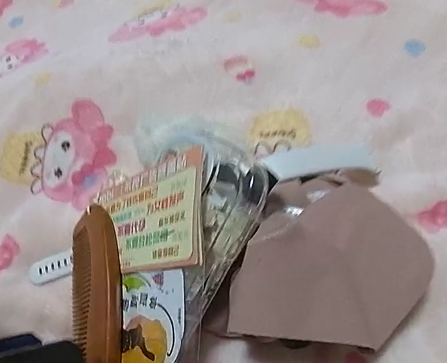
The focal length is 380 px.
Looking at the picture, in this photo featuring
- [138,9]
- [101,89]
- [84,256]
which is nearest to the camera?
[84,256]

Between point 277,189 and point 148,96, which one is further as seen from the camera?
point 148,96

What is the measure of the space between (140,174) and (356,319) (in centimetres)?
13.0

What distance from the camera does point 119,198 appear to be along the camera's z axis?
0.689 ft

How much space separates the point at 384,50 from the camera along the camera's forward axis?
10.56 inches

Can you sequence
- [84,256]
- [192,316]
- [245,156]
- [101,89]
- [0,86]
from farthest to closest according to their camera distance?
[0,86]
[101,89]
[84,256]
[245,156]
[192,316]

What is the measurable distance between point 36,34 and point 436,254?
1.430ft

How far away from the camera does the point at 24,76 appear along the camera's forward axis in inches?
12.05

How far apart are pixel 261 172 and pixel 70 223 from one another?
14.0 cm

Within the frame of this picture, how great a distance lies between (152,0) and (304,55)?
0.611 ft

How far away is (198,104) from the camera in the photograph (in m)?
0.269

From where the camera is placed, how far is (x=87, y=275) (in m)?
0.198

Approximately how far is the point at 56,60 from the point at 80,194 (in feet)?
0.463

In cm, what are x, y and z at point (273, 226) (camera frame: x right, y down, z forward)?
(2.0, 1.8, 15.4)

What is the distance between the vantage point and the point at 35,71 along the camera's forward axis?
30.6 centimetres

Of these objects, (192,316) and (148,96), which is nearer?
(192,316)

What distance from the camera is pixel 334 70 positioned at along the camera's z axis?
26.9cm

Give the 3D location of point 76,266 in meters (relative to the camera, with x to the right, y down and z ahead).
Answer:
(-0.088, 0.049, 0.214)

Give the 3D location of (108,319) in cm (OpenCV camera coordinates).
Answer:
(-5.6, 6.6, 17.3)

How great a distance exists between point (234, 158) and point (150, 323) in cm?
8.4

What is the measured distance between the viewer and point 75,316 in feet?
0.651

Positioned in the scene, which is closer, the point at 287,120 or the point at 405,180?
the point at 405,180

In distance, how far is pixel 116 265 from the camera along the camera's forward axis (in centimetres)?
18.9
